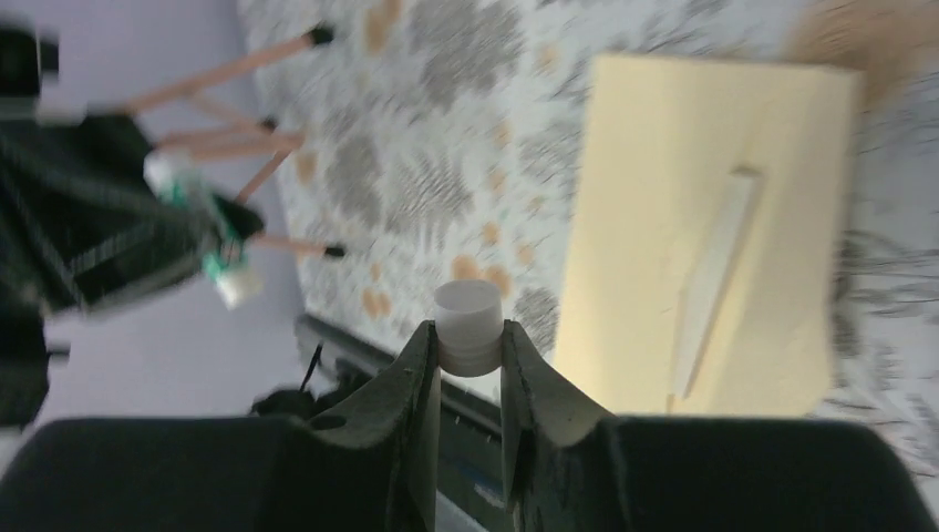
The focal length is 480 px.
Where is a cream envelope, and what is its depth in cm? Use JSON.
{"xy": [695, 119], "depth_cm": 23.0}
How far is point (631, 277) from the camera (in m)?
0.282
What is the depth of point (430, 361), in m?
0.109
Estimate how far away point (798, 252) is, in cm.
21.0
